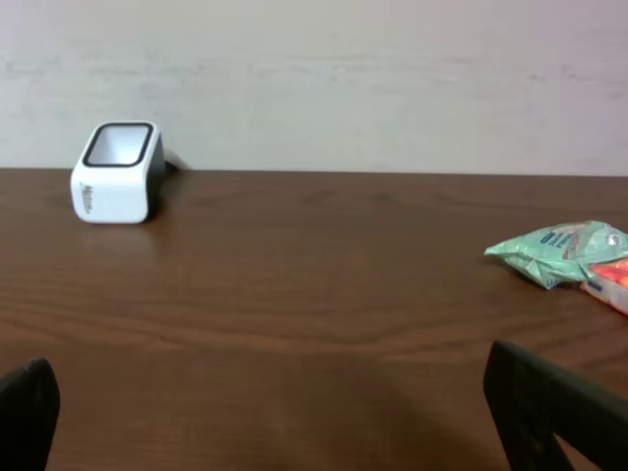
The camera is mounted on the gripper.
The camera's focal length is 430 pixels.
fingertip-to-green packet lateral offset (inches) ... right by 10.2
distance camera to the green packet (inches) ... 14.7
